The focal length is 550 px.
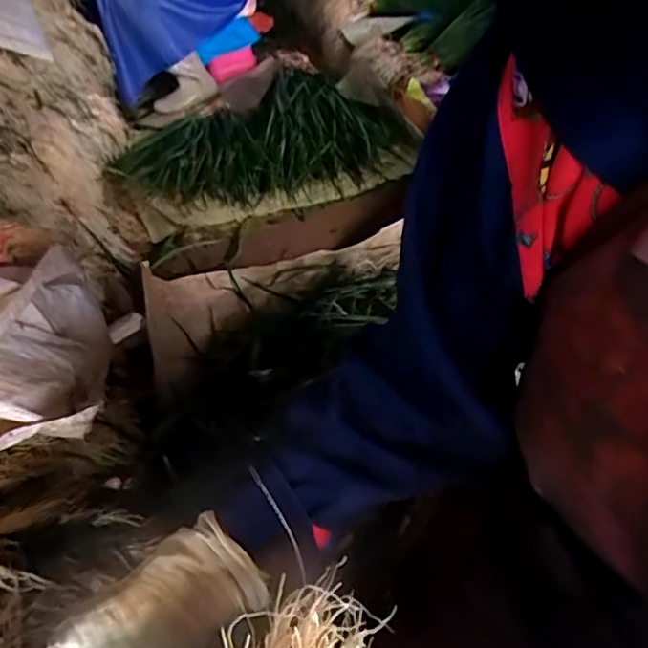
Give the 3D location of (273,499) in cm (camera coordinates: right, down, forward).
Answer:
(-3.3, 11.5, 36.4)

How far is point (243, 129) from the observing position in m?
1.745

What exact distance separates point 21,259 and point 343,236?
785mm

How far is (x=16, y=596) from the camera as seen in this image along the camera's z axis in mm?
420

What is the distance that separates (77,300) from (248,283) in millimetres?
541

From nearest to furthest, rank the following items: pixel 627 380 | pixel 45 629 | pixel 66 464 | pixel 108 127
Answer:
pixel 627 380 → pixel 45 629 → pixel 66 464 → pixel 108 127

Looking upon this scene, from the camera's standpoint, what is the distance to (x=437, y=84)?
167.5 centimetres

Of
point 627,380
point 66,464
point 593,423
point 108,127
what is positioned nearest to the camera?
point 627,380

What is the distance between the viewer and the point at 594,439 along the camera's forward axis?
0.858 ft

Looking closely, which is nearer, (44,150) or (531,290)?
(531,290)

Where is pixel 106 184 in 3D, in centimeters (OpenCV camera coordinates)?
(-58.1, -37.2, 147.9)

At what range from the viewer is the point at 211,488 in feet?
2.424

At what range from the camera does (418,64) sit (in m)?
1.865

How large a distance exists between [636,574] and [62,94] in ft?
4.506

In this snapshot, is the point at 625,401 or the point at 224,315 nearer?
the point at 625,401

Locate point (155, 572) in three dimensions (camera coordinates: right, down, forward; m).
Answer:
(-0.103, 0.151, 0.337)

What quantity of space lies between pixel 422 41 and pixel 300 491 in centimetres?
202.1

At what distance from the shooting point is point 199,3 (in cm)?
191.9

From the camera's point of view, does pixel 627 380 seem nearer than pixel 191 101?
Yes

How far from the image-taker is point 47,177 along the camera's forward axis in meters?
1.010

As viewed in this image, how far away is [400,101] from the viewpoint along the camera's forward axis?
1608 mm

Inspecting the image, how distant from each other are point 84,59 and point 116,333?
1.007m

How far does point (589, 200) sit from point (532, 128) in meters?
0.037
